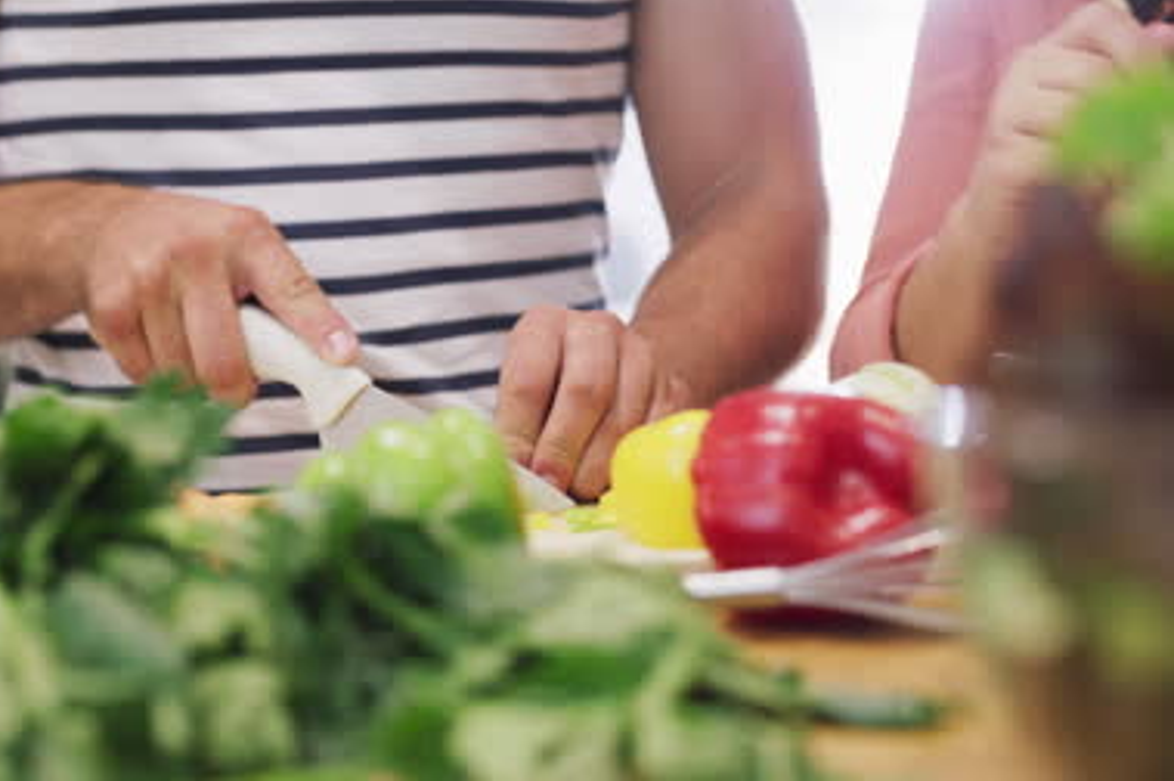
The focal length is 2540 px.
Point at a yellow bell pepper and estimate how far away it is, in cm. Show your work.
Position in the image: (658, 481)
Endpoints: (648, 547), (670, 416)
Size in the image = sqrt((670 - 648)^2 + (547 - 416)^2) = 133 px
Physical size ≈ 6.2 cm
Depth = focal length * physical size / size in the image = 2540 * 6.2 / 133 = 118.4 cm
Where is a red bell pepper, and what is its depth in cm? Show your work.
Position in the image: (800, 475)
Endpoints: (698, 494), (915, 457)
Size in the image = sqrt((915 - 698)^2 + (494 - 457)^2) = 220 px
Physical size ≈ 9.7 cm
Depth = focal length * physical size / size in the image = 2540 * 9.7 / 220 = 112.0 cm
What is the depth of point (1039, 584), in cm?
79.5
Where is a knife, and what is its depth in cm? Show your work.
Position in the image: (351, 398)
Endpoints: (243, 336), (562, 509)
Size in the image = sqrt((562 - 243)^2 + (509 - 336)^2) = 363 px
Physical size ≈ 19.2 cm
Depth = focal length * physical size / size in the image = 2540 * 19.2 / 363 = 134.3 cm
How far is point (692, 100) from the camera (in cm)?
179.4
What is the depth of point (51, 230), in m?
1.488
